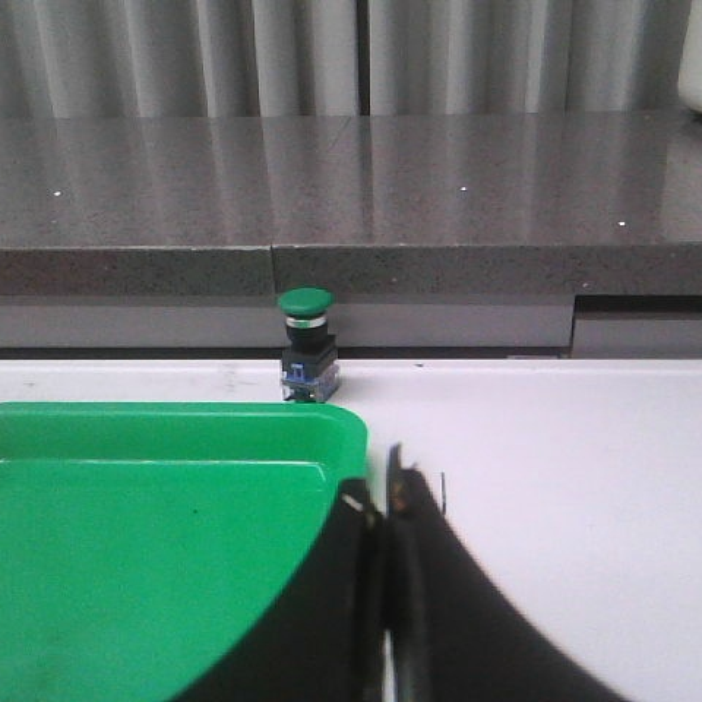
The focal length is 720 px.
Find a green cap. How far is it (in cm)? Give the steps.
Location: (302, 300)
Endpoints: (278, 302), (331, 302)
Span in the image = 331 - 278 = 53 px
Physical span ≈ 3.6 cm
Distance = focal length × physical span / span in the image = 720 × 3.6 / 53 = 48.9 cm
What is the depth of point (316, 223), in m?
0.58
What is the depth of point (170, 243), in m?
0.54
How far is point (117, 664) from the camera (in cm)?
30.9
